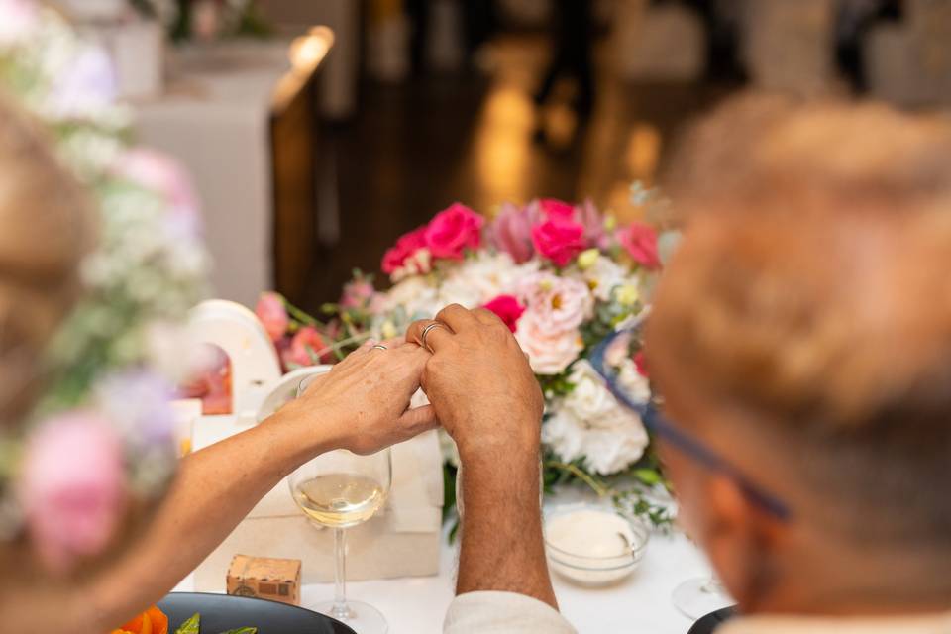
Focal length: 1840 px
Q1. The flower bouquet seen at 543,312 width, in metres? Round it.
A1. 0.39

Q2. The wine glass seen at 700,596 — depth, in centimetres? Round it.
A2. 167

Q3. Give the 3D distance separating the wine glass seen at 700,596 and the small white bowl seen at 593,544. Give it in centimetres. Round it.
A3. 11

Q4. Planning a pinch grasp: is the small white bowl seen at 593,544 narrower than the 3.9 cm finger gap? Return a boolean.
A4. false

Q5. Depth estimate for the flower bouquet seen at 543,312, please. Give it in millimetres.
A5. 1782

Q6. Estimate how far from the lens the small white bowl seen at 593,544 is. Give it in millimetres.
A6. 1707

